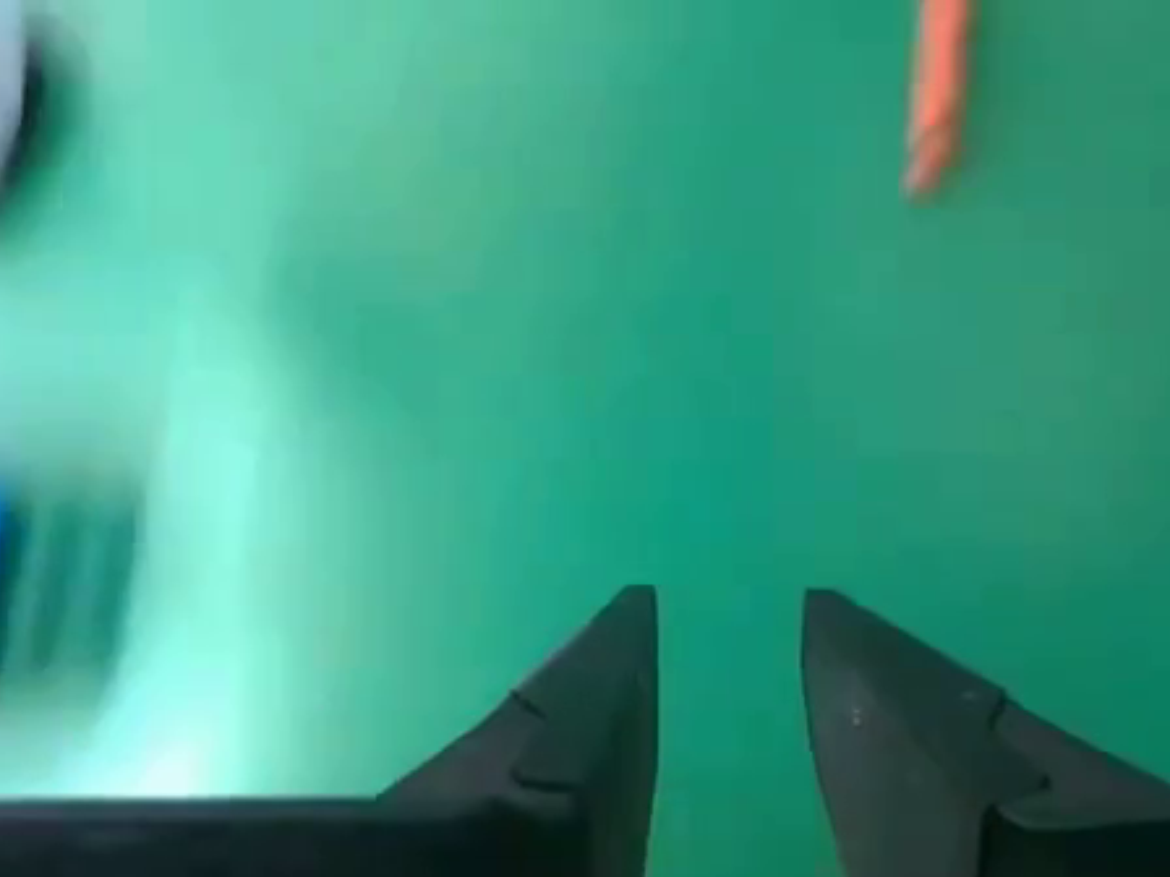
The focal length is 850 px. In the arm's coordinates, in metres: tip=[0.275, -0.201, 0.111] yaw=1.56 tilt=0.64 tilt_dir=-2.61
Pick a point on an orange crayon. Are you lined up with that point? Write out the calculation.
Orange crayon: pixel (938, 95)
Going straight down, the gripper lands at: (858, 631)
Gap right in the picture ≈ 0.028 m
Gap up in the picture ≈ 0.140 m
Picture right, in the arm's axes = (cos(yaw), sin(yaw)) = (cos(1.56), sin(1.56)) = (0.011, 1.000)
Picture up, in the arm's axes = (-sin(yaw), cos(yaw)) = (-1.000, 0.011)
Move = gap right × picture right + gap up × picture up = 0.028 × (0.011, 1.000) + 0.140 × (-1.000, 0.011) = (-0.140, 0.030) m
Target = tip + move = (0.275, -0.201) + (-0.140, 0.030) = (0.135, -0.171) m
Distance to move = √((-0.140)² + 0.030²) = 0.143 m
Lined up (within 0.02 m)? 0.143 ≥ 0.02, so no
